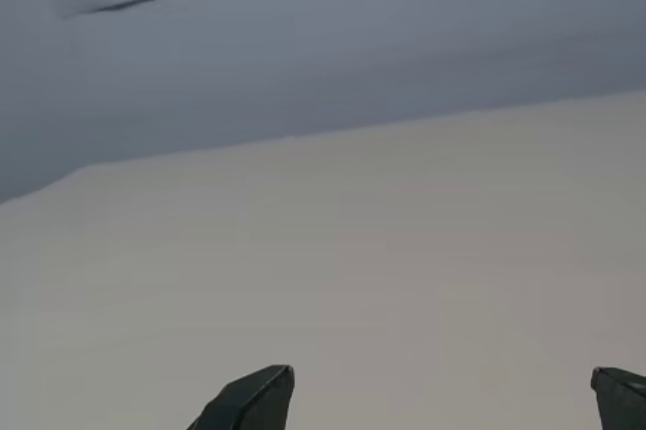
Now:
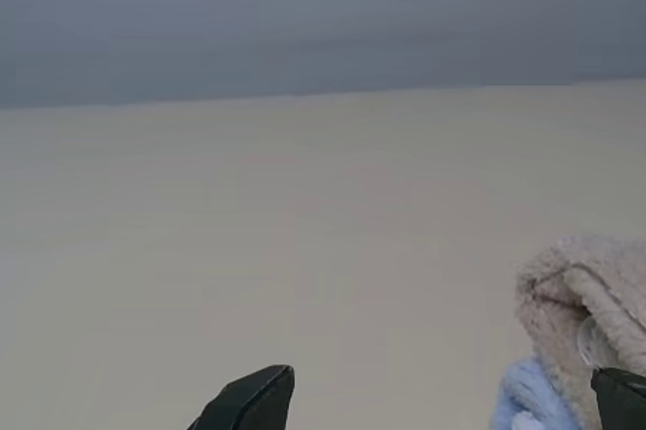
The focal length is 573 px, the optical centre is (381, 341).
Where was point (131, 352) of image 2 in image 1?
[351, 422]
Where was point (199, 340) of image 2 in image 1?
[415, 411]
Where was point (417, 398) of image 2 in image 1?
out of view
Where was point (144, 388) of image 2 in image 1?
out of view
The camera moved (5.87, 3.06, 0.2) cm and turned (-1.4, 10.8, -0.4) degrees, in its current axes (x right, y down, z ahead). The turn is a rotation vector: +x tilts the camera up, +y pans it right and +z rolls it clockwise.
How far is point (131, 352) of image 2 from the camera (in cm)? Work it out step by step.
Same point in image 1: (351, 422)
Lens distortion: small
With the camera's turn undone = (351, 422) rotated by (1.4, -10.8, 0.4) degrees = (240, 409)
Parallax in x = 240 − 131 = 109 px
Pixels from centre = 240 − 381 = -141 px
Depth = (focal length × move right − pixels from centre × move ahead) ÷ parallax = (573 × 5.87 − (-141) × 0.2) ÷ 109 = (3363.51 − (-28.2)) ÷ 109 = 3391.71 ÷ 109 = 31.1 cm
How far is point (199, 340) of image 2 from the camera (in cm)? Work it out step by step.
Same point in image 1: (415, 411)
Lens distortion: small
With the camera's turn undone = (415, 411) rotated by (1.4, -10.8, 0.4) degrees = (306, 397)
Parallax in x = 306 − 199 = 107 px
Pixels from centre = 306 − 381 = -75 px
Depth = (focal length × move right − pixels from centre × move ahead) ÷ parallax = (573 × 5.87 − (-75) × 0.2) ÷ 107 = (3363.51 − (-15)) ÷ 107 = 3378.51 ÷ 107 = 31.6 cm
